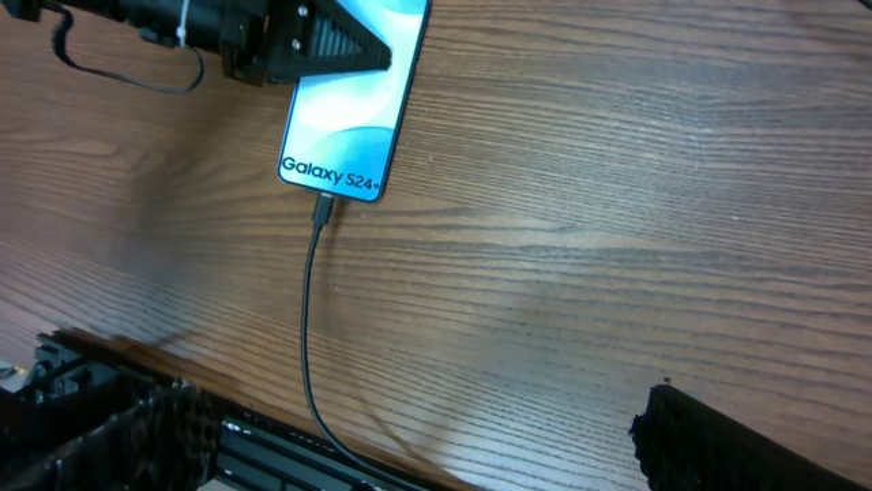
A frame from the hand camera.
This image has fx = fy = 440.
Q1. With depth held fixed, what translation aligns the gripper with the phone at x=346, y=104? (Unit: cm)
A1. 6.5 cm to the left; 2.9 cm up.

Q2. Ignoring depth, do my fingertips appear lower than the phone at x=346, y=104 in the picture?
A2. Yes.

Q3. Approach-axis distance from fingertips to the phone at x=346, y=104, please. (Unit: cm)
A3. About 26.9 cm.

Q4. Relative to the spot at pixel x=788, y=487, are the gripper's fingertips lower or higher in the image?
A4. Higher.

